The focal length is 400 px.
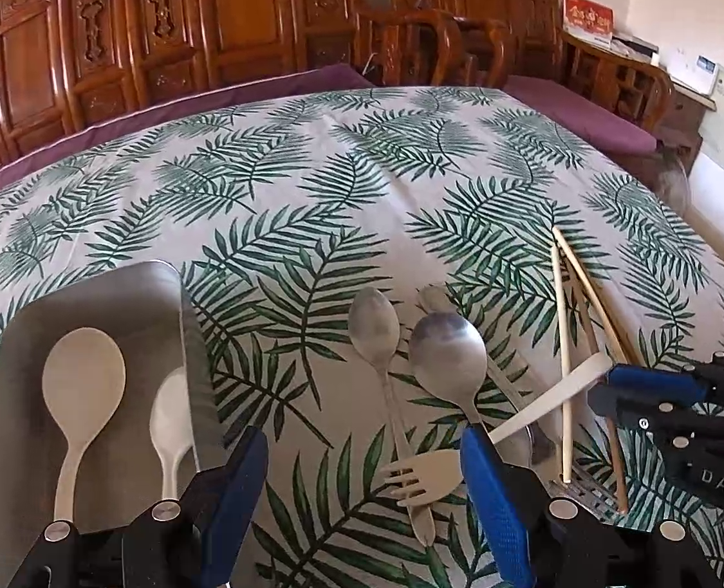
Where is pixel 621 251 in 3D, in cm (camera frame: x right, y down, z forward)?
(23.7, -4.5, 30.5)

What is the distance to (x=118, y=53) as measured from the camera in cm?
83.8

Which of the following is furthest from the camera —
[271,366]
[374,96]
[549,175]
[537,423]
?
[374,96]

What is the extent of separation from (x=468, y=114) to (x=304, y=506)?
53.4 centimetres

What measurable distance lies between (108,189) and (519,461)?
45.7 cm

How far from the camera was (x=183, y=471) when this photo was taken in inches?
6.12

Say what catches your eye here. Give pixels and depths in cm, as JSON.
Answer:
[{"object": "white spoon", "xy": [172, 417], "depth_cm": 16.9}, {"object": "palm-leaf cloth", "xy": [302, 185], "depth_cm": 35.0}, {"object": "cream serving spoon", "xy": [82, 391], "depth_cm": 16.8}, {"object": "cream plastic fork", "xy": [431, 475], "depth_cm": 17.1}, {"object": "grey tray", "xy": [109, 288], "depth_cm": 19.1}]

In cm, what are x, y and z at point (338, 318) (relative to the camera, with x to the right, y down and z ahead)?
(-1.4, 1.5, 23.9)

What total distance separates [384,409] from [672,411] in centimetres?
14.2

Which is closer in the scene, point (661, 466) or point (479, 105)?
point (661, 466)

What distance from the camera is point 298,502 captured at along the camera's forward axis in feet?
0.527

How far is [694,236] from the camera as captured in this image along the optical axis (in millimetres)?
345

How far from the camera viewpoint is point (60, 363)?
171 mm

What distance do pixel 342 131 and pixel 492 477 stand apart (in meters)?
0.430

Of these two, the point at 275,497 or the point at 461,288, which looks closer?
the point at 275,497

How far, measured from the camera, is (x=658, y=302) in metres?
0.261

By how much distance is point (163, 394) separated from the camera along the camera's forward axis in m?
0.179

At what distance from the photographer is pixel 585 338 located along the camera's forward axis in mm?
232
